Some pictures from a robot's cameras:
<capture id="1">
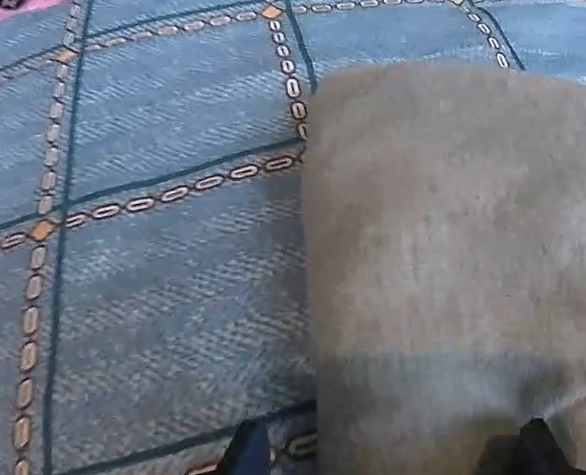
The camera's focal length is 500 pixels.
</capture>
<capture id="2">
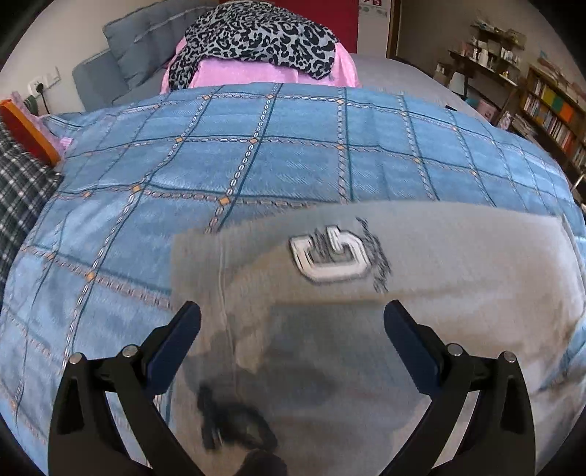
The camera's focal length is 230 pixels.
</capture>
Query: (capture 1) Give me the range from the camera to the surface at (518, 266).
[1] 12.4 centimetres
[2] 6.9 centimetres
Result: 1
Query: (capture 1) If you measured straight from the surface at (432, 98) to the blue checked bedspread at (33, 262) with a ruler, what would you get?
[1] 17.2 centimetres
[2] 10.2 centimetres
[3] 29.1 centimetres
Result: 1
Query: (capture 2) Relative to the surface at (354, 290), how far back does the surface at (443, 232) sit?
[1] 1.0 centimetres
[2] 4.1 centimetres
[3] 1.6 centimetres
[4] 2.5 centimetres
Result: 2
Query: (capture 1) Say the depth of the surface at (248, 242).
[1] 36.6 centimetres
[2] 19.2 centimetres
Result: 2
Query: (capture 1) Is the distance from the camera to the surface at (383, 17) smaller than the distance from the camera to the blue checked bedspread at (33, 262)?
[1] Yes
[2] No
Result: 2
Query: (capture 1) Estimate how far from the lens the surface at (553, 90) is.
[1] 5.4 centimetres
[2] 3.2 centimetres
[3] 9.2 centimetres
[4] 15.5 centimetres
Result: 4
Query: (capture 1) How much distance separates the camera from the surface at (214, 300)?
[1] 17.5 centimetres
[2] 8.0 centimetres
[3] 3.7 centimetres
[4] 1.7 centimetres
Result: 1
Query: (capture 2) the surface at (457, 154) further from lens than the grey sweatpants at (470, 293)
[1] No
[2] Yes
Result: 2
